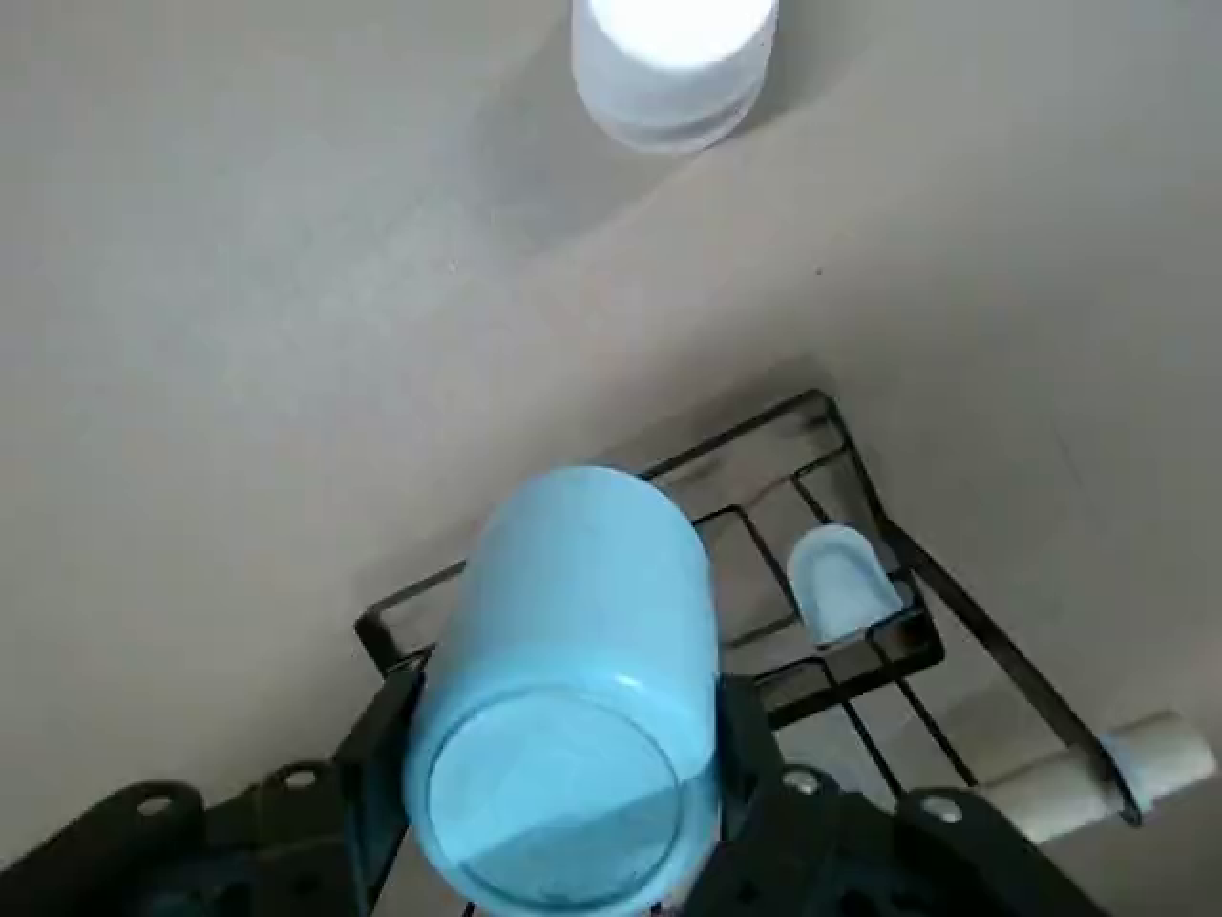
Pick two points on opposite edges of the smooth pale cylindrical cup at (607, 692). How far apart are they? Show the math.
Physical size ≈ 4.9 cm
Opposite edges: (424, 692), (715, 692)
Size in pixels = 715 − 424 = 291 px
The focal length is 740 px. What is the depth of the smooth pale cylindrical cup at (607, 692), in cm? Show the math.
Distance = focal length × physical size ÷ size in pixels = 740 × 4.9 ÷ 291 = 12.5 cm
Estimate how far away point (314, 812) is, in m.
0.099
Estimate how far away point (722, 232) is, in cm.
29.5
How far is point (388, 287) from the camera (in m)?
0.303
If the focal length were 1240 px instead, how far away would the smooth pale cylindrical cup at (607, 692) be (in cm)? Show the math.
Distance = focal length × physical size ÷ size in pixels = 1240 × 4.9 ÷ 291 = 20.9 cm
